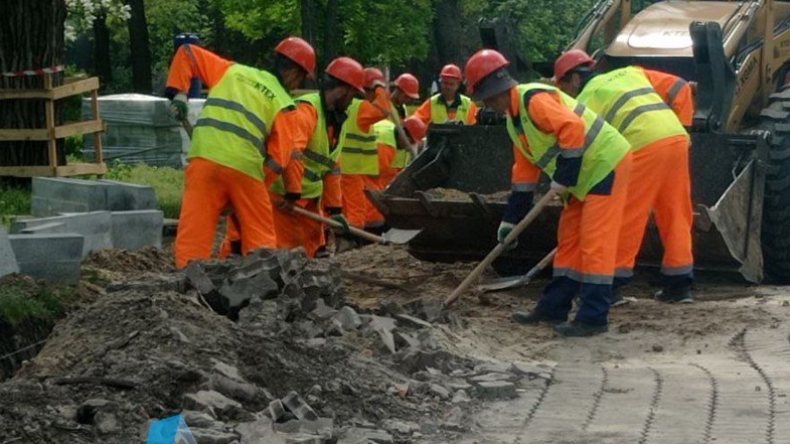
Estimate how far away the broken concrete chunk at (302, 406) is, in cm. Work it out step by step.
Opposite edges: (286, 394), (313, 421)
Physical size ≈ 16.7 cm
Apparent size = √((313 - 286)² + (421 - 394)²) = 38 px
Focal length ≈ 1750 px
Depth = focal length · physical size / apparent size = 1750 · 16.7 / 38 = 769.1 cm
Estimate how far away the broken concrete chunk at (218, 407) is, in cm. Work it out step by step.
Opposite edges: (185, 396), (246, 413)
Physical size ≈ 27.3 cm
Apparent size = √((246 - 185)² + (413 - 396)²) = 63 px
Depth = focal length · physical size / apparent size = 1750 · 27.3 / 63 = 758.3 cm
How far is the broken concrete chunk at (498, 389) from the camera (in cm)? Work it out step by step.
Opposite edges: (475, 390), (517, 388)
Physical size ≈ 21.2 cm
Apparent size = √((517 - 475)² + (390 - 388)²) = 42 px
Depth = focal length · physical size / apparent size = 1750 · 21.2 / 42 = 883.3 cm
